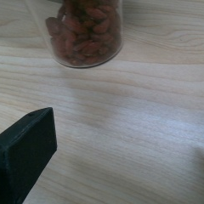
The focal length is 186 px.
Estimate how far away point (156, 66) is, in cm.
14.1
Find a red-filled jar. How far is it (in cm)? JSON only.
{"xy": [85, 32], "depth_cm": 12.0}
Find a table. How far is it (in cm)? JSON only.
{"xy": [164, 98], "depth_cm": 12.7}
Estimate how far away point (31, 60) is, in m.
0.15
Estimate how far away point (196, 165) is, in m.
0.10
